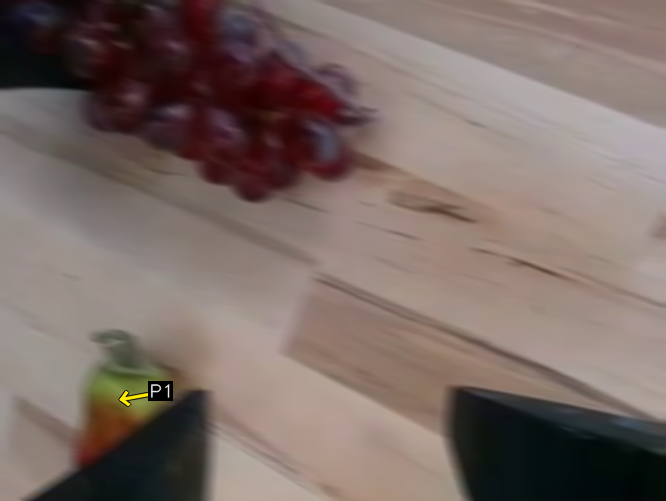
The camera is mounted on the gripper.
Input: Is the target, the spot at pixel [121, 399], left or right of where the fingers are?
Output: Left.
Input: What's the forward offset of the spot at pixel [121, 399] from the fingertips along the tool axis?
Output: Around 11.5cm.
